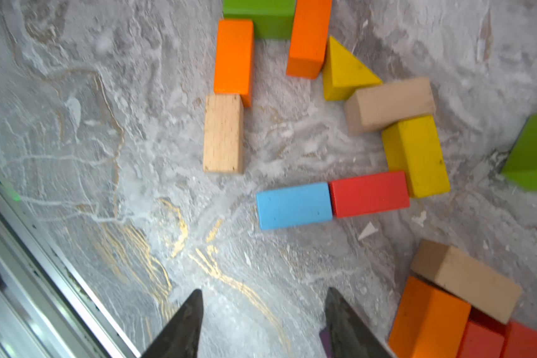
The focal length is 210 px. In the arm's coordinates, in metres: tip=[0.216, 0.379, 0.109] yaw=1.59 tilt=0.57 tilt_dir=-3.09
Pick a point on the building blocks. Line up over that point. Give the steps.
Building blocks: at (369, 194)
Where the gripper would land: (269, 252)
Offset right in the image: about 0.079 m
Offset up in the image: about 0.049 m
Image right, in the arm's axes = (cos(yaw), sin(yaw)) = (cos(1.59), sin(1.59)) = (-0.019, 1.000)
Image up, in the arm's axes = (-sin(yaw), cos(yaw)) = (-1.000, -0.019)
Move = offset right * image right + offset up * image up = 0.079 * (-0.019, 1.000) + 0.049 * (-1.000, -0.019) = (-0.051, 0.078) m
New position = tip + move = (0.216, 0.379) + (-0.051, 0.078) = (0.165, 0.457) m
Length of the move = sqrt((-0.051)^2 + 0.078^2) = 0.093 m
Lined up before the move (within 0.02 m)? 0.093 >= 0.02, so no
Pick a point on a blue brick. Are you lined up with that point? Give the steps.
Blue brick: at (294, 206)
Where the gripper would land: (269, 252)
Offset right in the image: about 0.019 m
Offset up in the image: about 0.041 m
Image right, in the arm's axes = (cos(yaw), sin(yaw)) = (cos(1.59), sin(1.59)) = (-0.019, 1.000)
Image up, in the arm's axes = (-sin(yaw), cos(yaw)) = (-1.000, -0.019)
Move = offset right * image right + offset up * image up = 0.019 * (-0.019, 1.000) + 0.041 * (-1.000, -0.019) = (-0.041, 0.018) m
New position = tip + move = (0.216, 0.379) + (-0.041, 0.018) = (0.175, 0.397) m
Length of the move = sqrt((-0.041)^2 + 0.018^2) = 0.045 m
Lined up (within 0.02 m)? 0.045 >= 0.02, so no
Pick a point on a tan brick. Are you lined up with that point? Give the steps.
Tan brick: at (222, 133)
Where the gripper would land: (269, 252)
Offset right in the image: about -0.038 m
Offset up in the image: about 0.094 m
Image right, in the arm's axes = (cos(yaw), sin(yaw)) = (cos(1.59), sin(1.59)) = (-0.019, 1.000)
Image up, in the arm's axes = (-sin(yaw), cos(yaw)) = (-1.000, -0.019)
Move = offset right * image right + offset up * image up = -0.038 * (-0.019, 1.000) + 0.094 * (-1.000, -0.019) = (-0.093, -0.040) m
New position = tip + move = (0.216, 0.379) + (-0.093, -0.040) = (0.123, 0.339) m
Length of the move = sqrt((-0.093)^2 + (-0.040)^2) = 0.101 m
Lined up (within 0.02 m)? 0.101 >= 0.02, so no
